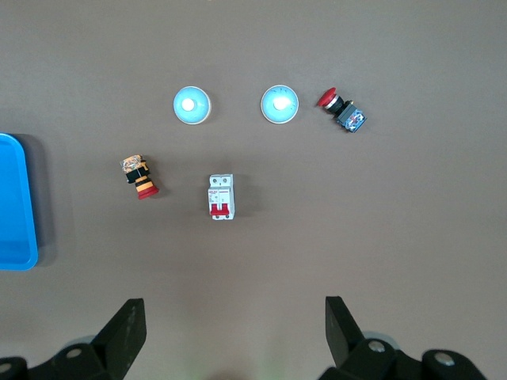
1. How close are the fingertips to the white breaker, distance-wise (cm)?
35.0 cm.
